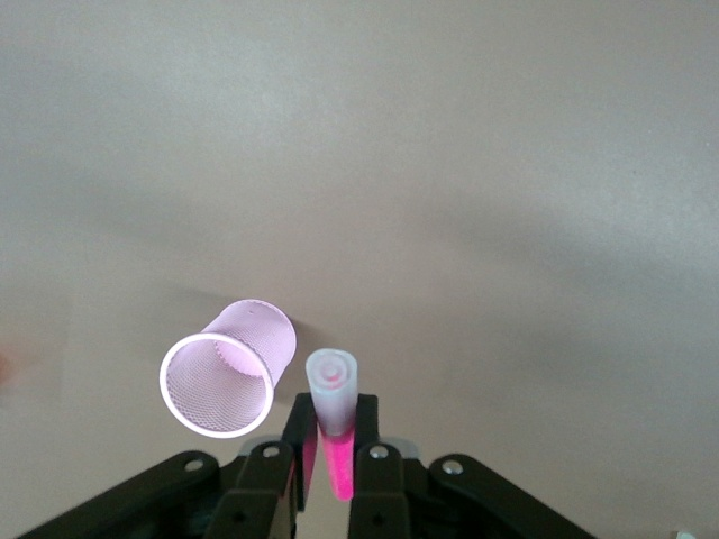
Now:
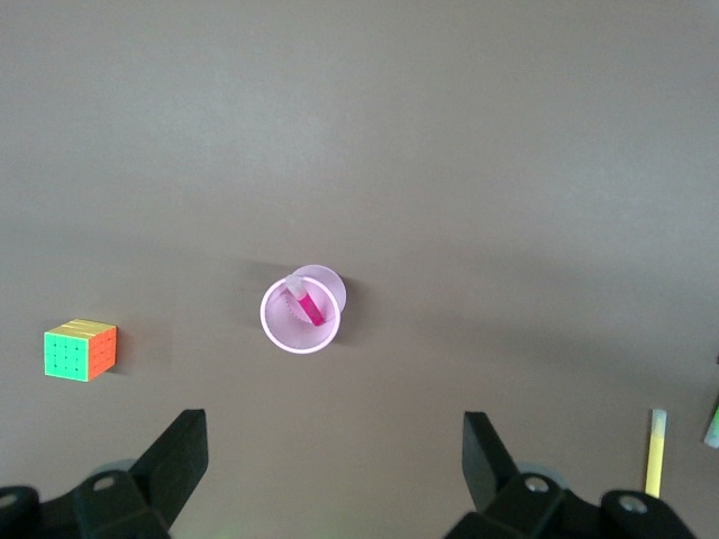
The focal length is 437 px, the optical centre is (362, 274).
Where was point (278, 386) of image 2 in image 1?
[198, 445]
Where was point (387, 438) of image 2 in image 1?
[332, 523]
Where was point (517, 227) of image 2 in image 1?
[541, 286]
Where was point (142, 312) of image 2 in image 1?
[24, 331]
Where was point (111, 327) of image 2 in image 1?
out of view
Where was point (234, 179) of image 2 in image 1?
[155, 169]
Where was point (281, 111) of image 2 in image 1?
[227, 80]
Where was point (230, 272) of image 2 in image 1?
[144, 294]
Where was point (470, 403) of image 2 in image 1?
hidden
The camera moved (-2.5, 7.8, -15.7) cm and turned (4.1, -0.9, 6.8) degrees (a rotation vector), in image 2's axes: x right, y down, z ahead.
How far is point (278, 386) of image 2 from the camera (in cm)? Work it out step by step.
Same point in image 1: (198, 445)
Lens distortion: small
Corrected for the turn = (198, 445) rotated by (-4.1, 0.9, -6.8) degrees = (224, 500)
Shift in y = 500 - 386 = 114 px
Pixels from centre = 500 - 274 = 226 px
Depth = (focal length · move down - pixels from centre · move ahead) / shift = (437 · 7.8 - 226 · (-15.7)) / 114 = (3408.6 - (-3548.2)) / 114 = 6956.8 / 114 = 61.0 cm
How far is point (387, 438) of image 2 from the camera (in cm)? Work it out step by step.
Same point in image 1: (332, 523)
Lens distortion: small
Corrected for the turn = (332, 523) rotated by (-4.1, 0.9, -6.8) degrees = (371, 568)
Shift in y = 568 - 438 = 130 px
Pixels from centre = 568 - 274 = 294 px
Depth = (focal length · move down - pixels from centre · move ahead) / shift = (437 · 7.8 - 294 · (-15.7)) / 130 = (3408.6 - (-4615.8)) / 130 = 8024.4 / 130 = 61.7 cm
